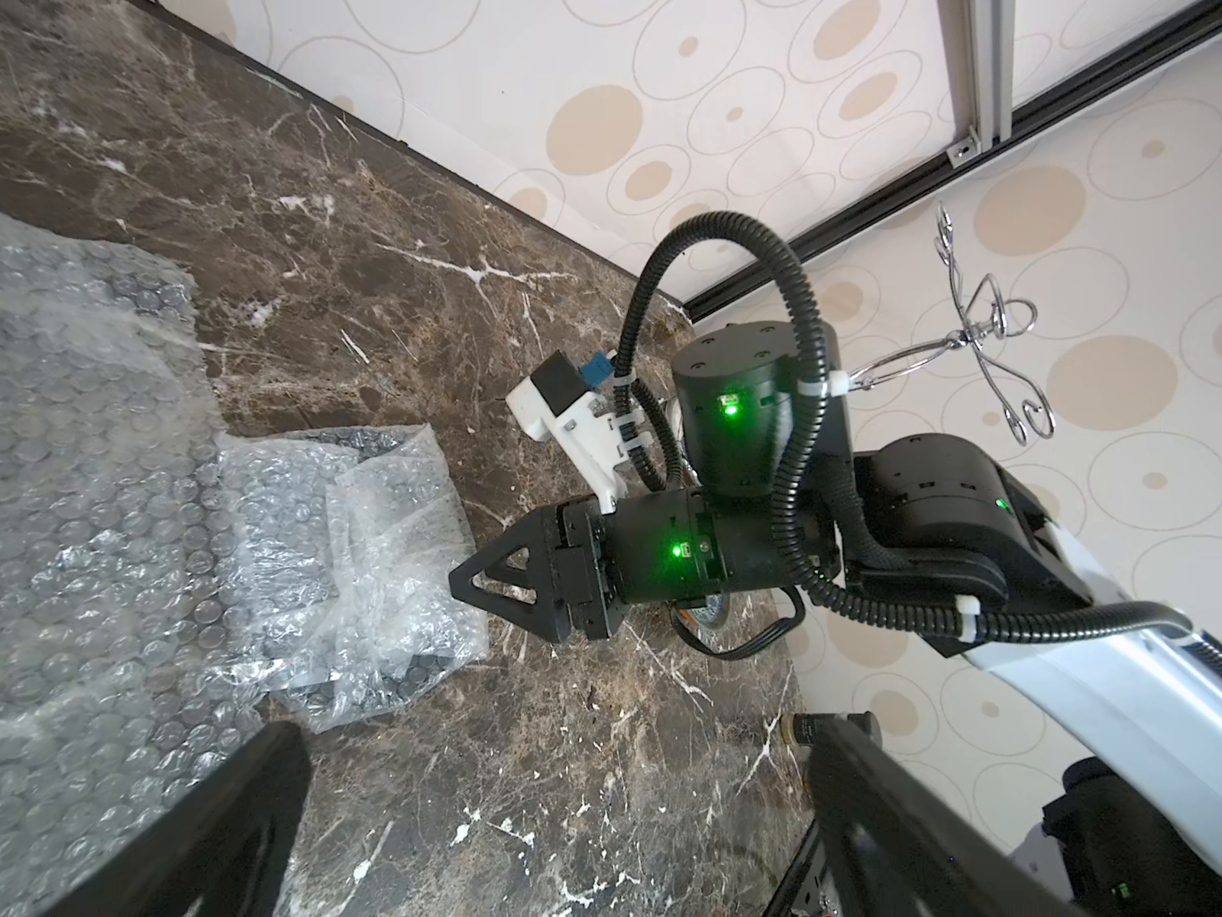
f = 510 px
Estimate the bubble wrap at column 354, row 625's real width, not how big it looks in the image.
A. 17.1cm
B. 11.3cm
B.
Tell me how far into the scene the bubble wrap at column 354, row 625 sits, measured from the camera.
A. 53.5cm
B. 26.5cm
B.
